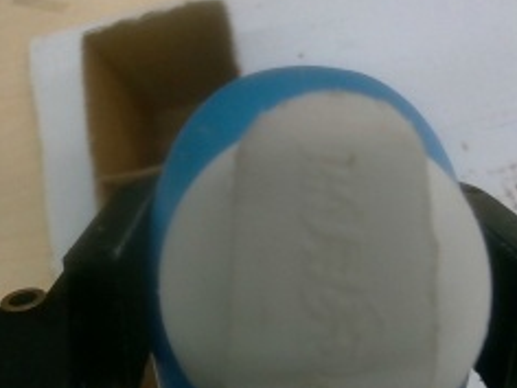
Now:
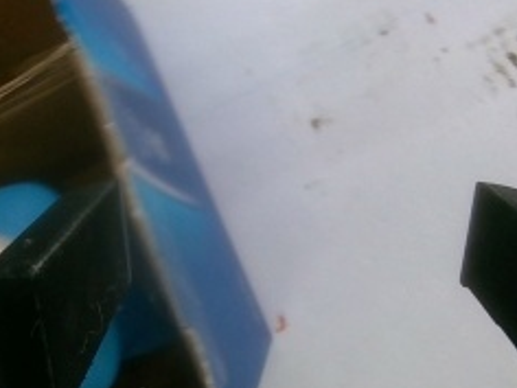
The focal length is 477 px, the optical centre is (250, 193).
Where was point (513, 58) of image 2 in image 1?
out of view
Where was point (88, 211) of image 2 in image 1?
on the gripper
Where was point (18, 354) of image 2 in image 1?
on the gripper
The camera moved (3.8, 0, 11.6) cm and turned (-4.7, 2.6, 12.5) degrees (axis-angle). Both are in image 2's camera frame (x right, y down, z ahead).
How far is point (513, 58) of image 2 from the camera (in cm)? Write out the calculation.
Match in image 1: out of view, so can't triangulate
Depth by eye ≈ 30.8 cm
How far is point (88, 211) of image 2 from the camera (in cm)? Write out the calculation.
Match in image 1: it moves with the camera, so can't triangulate
Depth by eye ≈ 8.5 cm
